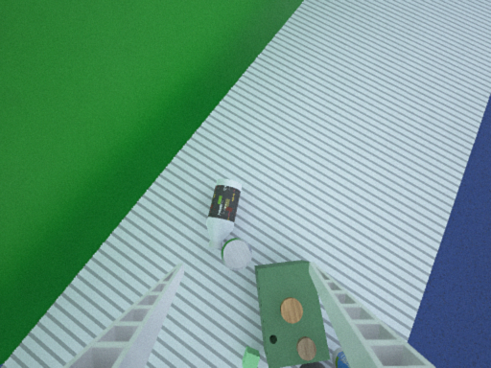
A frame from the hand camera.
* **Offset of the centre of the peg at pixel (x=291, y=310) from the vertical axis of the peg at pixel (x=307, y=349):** 0.064 m
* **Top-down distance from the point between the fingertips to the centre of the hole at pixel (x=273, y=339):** 0.157 m
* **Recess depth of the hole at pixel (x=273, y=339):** 0.028 m
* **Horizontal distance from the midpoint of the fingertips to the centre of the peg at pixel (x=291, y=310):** 0.135 m
